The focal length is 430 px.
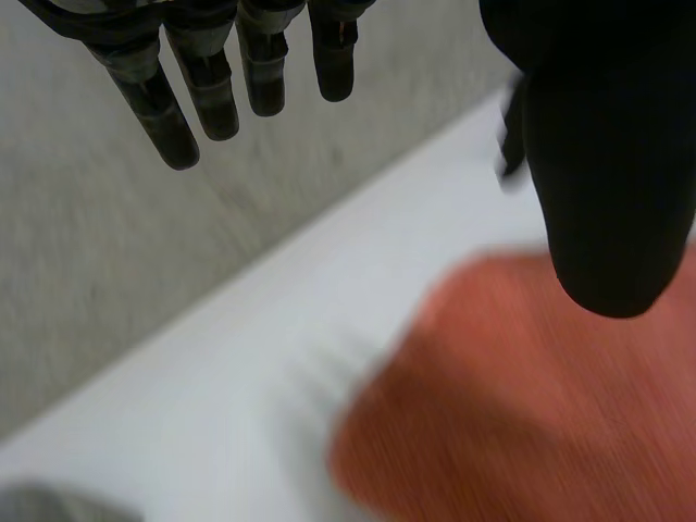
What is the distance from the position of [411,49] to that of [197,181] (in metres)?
0.442

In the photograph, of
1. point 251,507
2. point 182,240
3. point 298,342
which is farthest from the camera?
point 182,240

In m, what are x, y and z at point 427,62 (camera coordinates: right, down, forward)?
(0.144, -0.369, 0.775)

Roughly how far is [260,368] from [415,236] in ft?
0.695

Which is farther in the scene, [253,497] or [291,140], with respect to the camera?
[291,140]

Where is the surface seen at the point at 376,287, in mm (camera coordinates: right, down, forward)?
(27, 22, 411)

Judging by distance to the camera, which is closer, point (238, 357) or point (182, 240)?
point (238, 357)

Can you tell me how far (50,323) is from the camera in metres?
0.567

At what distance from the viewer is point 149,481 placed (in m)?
0.331

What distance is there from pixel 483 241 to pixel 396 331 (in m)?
0.122

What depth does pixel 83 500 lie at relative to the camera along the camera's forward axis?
1.153ft

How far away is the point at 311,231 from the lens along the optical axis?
0.679 m

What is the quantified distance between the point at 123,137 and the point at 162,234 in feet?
0.457

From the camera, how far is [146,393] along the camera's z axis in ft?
1.534

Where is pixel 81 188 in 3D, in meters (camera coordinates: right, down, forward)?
(-0.353, -0.100, 0.557)

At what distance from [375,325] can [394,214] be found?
0.232 m

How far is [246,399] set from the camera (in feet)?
1.189

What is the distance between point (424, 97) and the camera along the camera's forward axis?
783mm

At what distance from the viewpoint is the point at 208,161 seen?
62.6cm

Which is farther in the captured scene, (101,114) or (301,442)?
(101,114)

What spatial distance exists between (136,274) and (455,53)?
677 millimetres

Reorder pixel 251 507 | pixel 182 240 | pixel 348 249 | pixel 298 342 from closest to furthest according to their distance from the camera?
1. pixel 251 507
2. pixel 298 342
3. pixel 348 249
4. pixel 182 240

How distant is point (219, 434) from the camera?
0.339m
